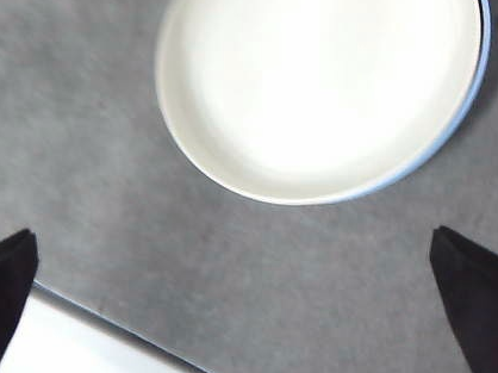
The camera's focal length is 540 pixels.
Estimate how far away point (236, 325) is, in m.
0.346
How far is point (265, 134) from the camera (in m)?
0.359
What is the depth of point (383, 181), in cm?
30.2
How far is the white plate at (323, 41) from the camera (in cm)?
36.0
